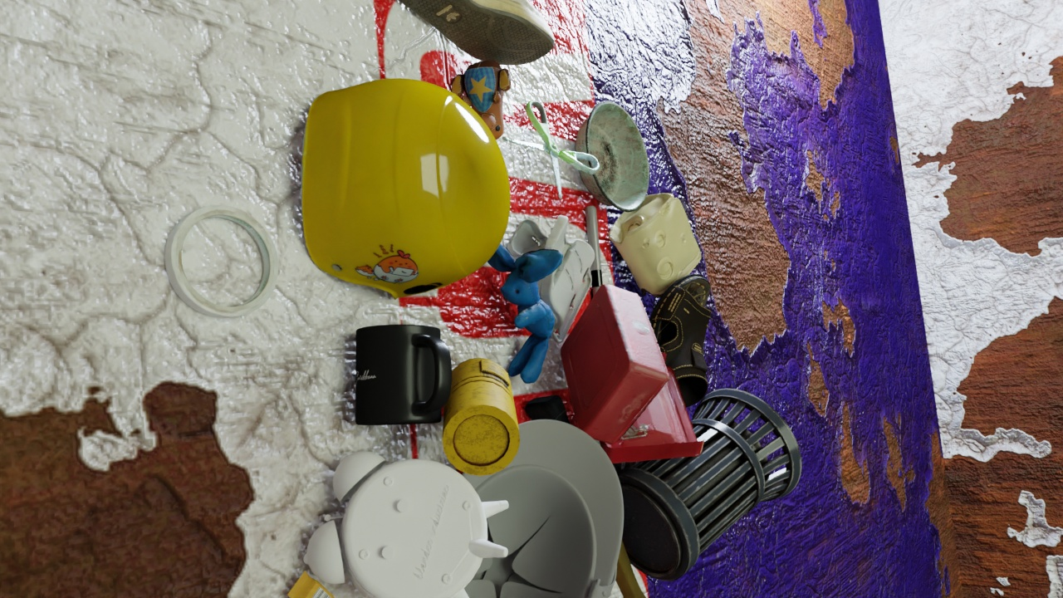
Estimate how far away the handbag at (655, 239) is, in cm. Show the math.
Edges: (645, 197), (690, 274)
Physical span across the view: about 12.9 cm
Span in pixels = sqrt((690 - 645)^2 + (274 - 197)^2) = 89 px
Focal length: about 760 px
Depth = focal length * physical span / span in pixels = 760 * 12.9 / 89 = 110.2 cm
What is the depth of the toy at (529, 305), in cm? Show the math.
Edges: (543, 248), (527, 383)
Physical span across the view: about 15.3 cm
Span in pixels = sqrt((543 - 527)^2 + (383 - 248)^2) = 136 px
Depth = focal length * physical span / span in pixels = 760 * 15.3 / 136 = 85.5 cm
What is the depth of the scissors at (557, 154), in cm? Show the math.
Edges: (525, 103), (562, 198)
Physical span across the view: about 12.6 cm
Span in pixels = sqrt((562 - 525)^2 + (198 - 103)^2) = 102 px
Depth = focal length * physical span / span in pixels = 760 * 12.6 / 102 = 93.9 cm
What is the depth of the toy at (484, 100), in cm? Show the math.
Edges: (452, 79), (503, 132)
Physical span across the view: about 8.7 cm
Span in pixels = sqrt((503 - 452)^2 + (132 - 79)^2) = 74 px
Depth = focal length * physical span / span in pixels = 760 * 8.7 / 74 = 89.4 cm
